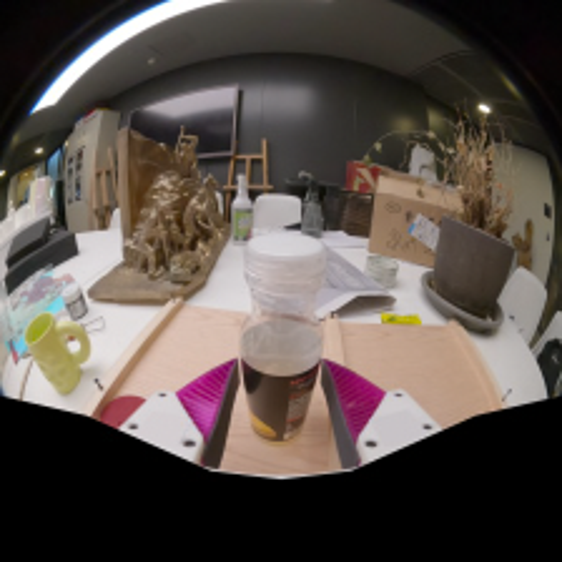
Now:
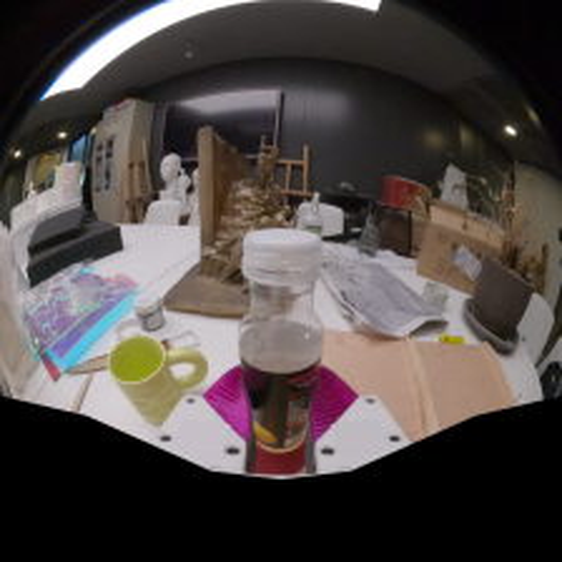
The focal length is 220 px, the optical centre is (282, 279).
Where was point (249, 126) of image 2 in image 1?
[208, 125]
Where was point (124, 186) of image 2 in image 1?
[92, 196]
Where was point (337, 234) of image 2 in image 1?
[295, 223]
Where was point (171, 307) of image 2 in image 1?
[95, 297]
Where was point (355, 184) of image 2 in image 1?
[314, 172]
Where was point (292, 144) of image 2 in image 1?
[251, 139]
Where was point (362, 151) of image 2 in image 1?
[322, 140]
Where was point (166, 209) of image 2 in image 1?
hidden
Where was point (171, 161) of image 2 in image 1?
hidden
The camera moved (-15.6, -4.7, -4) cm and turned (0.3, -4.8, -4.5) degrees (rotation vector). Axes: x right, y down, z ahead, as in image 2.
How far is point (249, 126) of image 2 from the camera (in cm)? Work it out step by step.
Match in image 1: (208, 125)
Lens distortion: too large to triangulate
Depth by eye ≈ 190.2 cm
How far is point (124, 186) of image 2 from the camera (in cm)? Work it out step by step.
Match in image 1: (92, 196)
Lens distortion: too large to triangulate
Depth by eye ≈ 195.0 cm
